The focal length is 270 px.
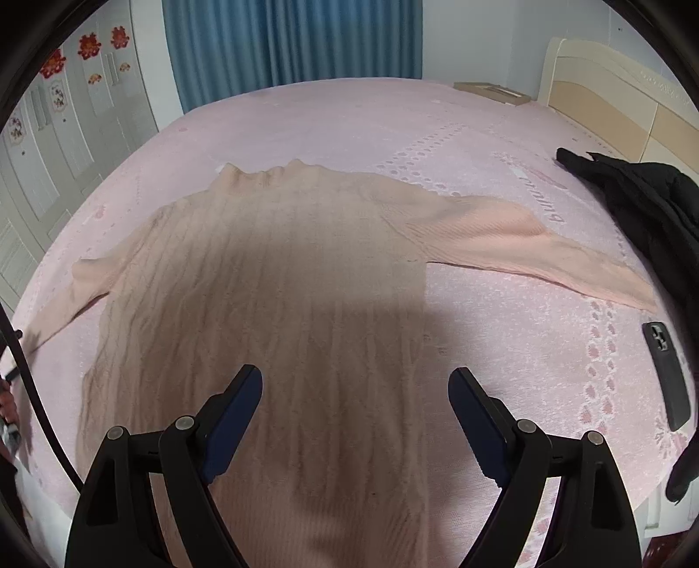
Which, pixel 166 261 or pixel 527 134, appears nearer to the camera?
pixel 166 261

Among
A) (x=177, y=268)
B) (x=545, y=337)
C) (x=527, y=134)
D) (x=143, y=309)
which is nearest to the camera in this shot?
(x=545, y=337)

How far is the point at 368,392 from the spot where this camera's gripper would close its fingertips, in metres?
0.055

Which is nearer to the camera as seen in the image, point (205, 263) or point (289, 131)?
point (205, 263)

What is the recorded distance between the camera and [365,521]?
4.75 inches

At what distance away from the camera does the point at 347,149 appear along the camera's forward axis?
42.5cm

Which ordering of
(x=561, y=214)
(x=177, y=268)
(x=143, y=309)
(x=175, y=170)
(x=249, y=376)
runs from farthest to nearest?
(x=175, y=170)
(x=561, y=214)
(x=177, y=268)
(x=143, y=309)
(x=249, y=376)

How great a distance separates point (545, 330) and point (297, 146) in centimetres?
49.1

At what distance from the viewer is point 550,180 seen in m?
0.380

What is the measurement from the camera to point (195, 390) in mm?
169

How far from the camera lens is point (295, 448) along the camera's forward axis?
151mm

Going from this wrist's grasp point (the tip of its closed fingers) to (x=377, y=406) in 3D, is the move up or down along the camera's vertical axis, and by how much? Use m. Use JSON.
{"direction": "down", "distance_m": 0.038}

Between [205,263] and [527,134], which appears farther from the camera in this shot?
[527,134]

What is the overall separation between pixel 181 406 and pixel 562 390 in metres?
0.303

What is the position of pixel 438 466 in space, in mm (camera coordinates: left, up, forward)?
(-54, -110, 142)

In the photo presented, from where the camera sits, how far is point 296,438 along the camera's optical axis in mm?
156

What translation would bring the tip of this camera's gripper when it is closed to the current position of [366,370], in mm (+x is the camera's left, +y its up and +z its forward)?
(-7, -16, 56)

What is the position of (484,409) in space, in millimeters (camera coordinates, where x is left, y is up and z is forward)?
(-42, -36, 74)

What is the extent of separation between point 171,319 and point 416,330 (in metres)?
0.220

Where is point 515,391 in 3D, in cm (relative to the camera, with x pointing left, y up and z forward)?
(-12.2, -7.3, 16.9)

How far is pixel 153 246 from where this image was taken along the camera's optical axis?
29.1 cm

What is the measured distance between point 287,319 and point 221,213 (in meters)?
0.202

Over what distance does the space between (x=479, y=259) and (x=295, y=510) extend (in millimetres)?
267

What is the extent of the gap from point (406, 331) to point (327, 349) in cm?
6.2

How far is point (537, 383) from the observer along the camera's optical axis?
0.170 meters

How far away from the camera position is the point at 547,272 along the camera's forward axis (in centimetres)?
23.9

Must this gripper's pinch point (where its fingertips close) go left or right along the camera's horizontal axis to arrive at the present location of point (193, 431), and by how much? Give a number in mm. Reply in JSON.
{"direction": "left", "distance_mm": 50}
